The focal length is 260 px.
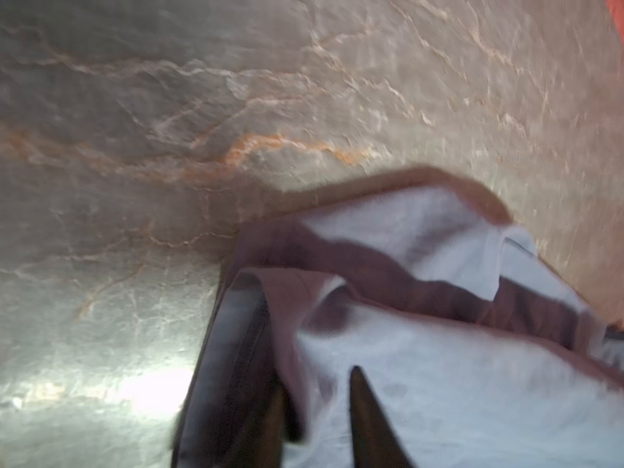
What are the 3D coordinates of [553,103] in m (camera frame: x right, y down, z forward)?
(0.229, -0.115, 0.242)

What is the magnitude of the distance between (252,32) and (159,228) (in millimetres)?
93

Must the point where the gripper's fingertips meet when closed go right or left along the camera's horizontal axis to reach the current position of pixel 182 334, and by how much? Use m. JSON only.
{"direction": "left", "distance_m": 0.063}

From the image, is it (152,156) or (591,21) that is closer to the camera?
(152,156)

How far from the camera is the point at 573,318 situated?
30.9 cm

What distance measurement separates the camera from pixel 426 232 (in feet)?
0.536

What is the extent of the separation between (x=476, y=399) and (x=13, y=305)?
0.228 metres

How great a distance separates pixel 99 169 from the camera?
0.343 feet

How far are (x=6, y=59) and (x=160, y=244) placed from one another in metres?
0.074

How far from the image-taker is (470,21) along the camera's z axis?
18.0 centimetres

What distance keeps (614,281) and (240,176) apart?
0.570 metres

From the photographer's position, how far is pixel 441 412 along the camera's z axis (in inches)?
6.32

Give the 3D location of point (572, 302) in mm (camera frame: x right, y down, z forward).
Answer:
(307, 76, 303)

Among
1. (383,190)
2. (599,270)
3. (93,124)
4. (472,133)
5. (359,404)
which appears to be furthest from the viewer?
(599,270)

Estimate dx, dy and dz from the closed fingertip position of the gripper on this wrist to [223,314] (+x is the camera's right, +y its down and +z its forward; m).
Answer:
(-0.043, -0.015, 0.032)

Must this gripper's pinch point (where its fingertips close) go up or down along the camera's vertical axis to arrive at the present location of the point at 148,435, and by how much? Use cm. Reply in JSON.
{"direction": "down", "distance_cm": 3.9}

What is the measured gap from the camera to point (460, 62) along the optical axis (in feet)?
0.595

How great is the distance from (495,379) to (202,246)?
0.594ft

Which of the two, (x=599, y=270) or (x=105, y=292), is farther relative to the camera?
(x=599, y=270)

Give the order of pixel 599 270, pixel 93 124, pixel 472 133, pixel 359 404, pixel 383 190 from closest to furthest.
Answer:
1. pixel 359 404
2. pixel 93 124
3. pixel 383 190
4. pixel 472 133
5. pixel 599 270

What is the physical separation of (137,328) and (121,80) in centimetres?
9.6

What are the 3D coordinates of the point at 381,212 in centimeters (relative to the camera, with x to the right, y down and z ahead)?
(4.1, -1.2, 15.5)

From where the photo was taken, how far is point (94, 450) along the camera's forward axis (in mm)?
118

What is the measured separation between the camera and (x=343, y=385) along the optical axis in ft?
0.376

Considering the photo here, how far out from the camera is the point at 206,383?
131 millimetres

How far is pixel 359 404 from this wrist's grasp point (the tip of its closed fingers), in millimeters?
24
